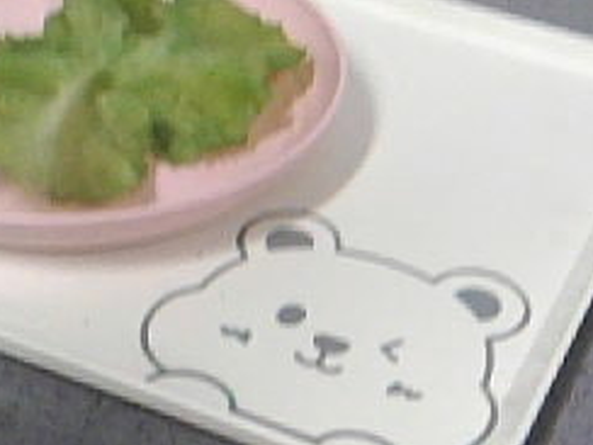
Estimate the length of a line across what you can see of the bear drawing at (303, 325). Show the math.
Real span ≈ 10.5 cm
Opposite edges: (188, 287), (490, 387)
Apparent span = sqrt((490 - 188)^2 + (387 - 287)^2) = 318 px
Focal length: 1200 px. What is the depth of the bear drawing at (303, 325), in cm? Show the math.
Distance from the camera = focal length * real span / apparent span = 1200 * 10.5 / 318 = 39.6 cm
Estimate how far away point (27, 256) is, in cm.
39.7
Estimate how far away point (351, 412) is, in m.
0.361
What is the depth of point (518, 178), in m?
0.461
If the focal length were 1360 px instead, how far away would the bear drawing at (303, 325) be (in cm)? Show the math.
Distance from the camera = focal length * real span / apparent span = 1360 * 10.5 / 318 = 44.9 cm
